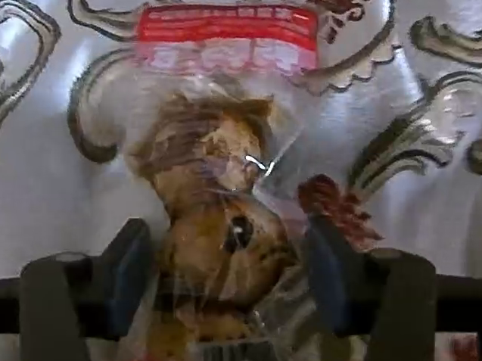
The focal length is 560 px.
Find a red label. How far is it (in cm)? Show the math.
Position in the image: (178, 38)
Edge pixels: (137, 37), (316, 40)
Span in the image = sqrt((316 - 137)^2 + (40 - 37)^2) = 179 px
Real span ≈ 5.8 cm
Distance from the camera = focal length * real span / span in the image = 560 * 5.8 / 179 = 18.1 cm
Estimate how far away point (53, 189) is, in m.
0.166
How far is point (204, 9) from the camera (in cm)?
18.3
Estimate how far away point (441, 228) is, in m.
0.184
